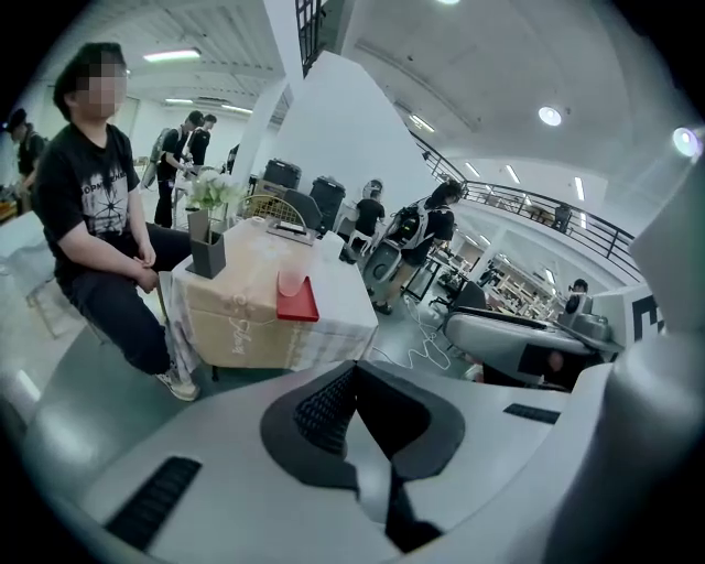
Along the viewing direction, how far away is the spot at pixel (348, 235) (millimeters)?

3544 millimeters.

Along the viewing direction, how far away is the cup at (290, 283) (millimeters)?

432 millimeters.

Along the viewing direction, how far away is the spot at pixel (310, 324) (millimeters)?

439 millimeters.

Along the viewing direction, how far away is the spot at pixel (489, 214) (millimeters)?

3731 millimeters.

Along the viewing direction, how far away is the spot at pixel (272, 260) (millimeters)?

562 millimeters.

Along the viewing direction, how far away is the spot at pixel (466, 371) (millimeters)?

1549 millimeters.

